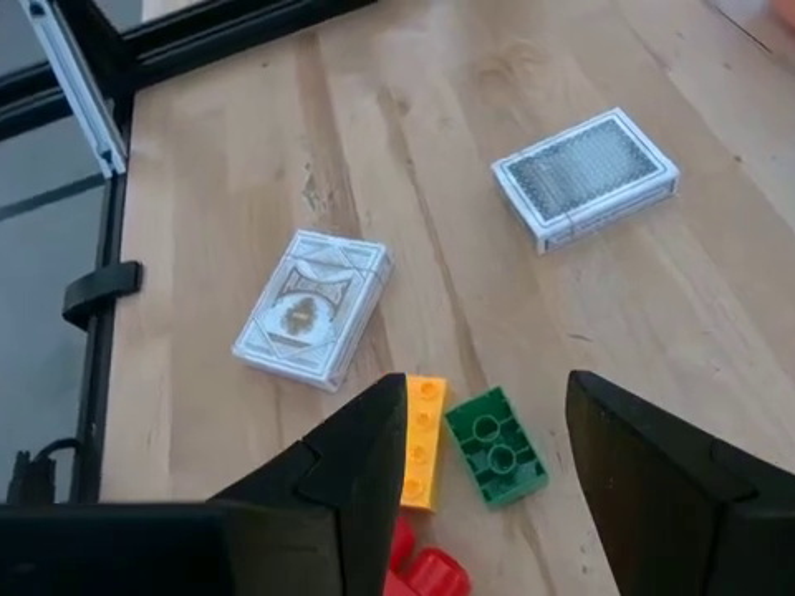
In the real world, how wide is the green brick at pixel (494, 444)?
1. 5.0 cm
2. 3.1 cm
2
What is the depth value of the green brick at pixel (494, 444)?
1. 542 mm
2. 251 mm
2
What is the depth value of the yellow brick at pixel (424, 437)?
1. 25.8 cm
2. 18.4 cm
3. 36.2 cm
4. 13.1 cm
1
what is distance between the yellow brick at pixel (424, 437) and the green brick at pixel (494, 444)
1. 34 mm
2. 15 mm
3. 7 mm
1
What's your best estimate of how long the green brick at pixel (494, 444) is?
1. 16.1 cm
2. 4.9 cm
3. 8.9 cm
2
